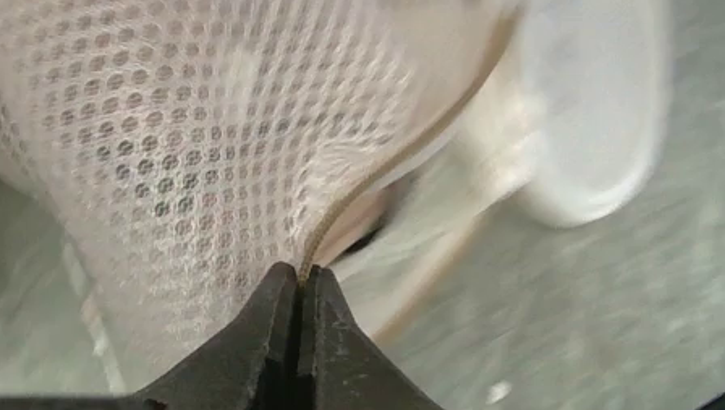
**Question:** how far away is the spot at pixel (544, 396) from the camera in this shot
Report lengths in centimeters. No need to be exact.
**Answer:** The camera is 37 centimeters from the spot at pixel (544, 396).

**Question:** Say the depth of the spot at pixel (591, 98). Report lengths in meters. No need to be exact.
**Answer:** That's 0.35 meters.

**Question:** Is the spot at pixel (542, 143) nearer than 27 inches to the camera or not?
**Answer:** Yes

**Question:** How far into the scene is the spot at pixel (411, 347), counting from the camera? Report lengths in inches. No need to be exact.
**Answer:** I'd say 13 inches.

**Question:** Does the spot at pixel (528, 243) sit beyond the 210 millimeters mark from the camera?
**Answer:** Yes

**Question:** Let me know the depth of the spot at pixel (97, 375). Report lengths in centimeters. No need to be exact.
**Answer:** Close to 27 centimeters.

